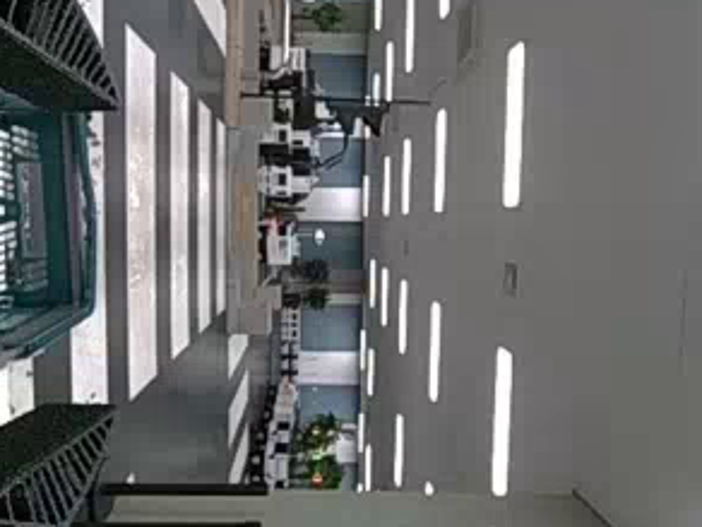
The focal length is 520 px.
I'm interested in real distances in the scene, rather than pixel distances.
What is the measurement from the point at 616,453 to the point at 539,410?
91.2 cm

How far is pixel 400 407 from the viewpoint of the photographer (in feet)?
29.55

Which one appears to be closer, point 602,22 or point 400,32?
point 602,22

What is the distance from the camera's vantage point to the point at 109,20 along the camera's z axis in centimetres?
266.3

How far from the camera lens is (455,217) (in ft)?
19.49

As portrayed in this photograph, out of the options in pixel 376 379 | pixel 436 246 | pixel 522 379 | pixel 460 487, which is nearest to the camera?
pixel 522 379

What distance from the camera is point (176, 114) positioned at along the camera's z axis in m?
4.00

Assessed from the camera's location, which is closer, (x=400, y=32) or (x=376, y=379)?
(x=400, y=32)

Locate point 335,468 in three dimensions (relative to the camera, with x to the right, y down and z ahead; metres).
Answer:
(-0.326, 4.043, 10.336)

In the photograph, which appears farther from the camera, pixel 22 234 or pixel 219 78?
pixel 219 78

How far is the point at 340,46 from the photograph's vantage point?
1337.5 centimetres

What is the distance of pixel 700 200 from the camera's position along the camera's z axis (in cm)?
223.4

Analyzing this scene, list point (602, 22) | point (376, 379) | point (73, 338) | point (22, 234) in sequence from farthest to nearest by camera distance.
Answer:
point (376, 379) > point (602, 22) > point (73, 338) > point (22, 234)

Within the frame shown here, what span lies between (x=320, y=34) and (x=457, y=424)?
36.218ft

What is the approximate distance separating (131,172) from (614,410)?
3.00 metres

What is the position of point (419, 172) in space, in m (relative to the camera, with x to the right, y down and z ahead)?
(0.998, -1.358, 7.814)

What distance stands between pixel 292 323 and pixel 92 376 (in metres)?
11.62

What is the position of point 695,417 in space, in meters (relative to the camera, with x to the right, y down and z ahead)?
(1.412, 0.633, 2.242)

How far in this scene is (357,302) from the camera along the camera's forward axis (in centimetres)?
1407.1

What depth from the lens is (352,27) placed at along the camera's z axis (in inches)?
525.78

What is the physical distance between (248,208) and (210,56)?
240.2 centimetres

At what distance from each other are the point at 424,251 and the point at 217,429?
3672 mm

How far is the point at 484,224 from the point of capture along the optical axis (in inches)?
194.95
